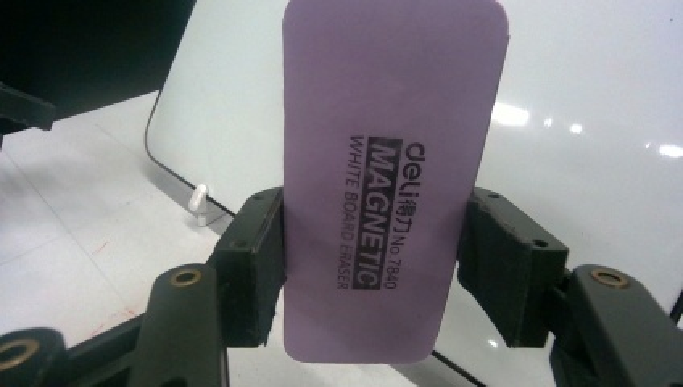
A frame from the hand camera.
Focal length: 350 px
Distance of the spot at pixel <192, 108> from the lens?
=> The spot at pixel <192, 108> sits about 30.9 centimeters away.
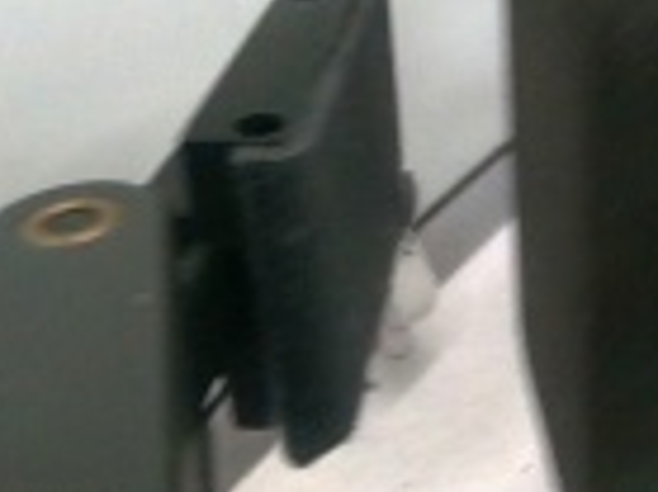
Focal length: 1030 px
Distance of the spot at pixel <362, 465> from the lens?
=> The spot at pixel <362, 465> sits about 23.8 centimeters away.
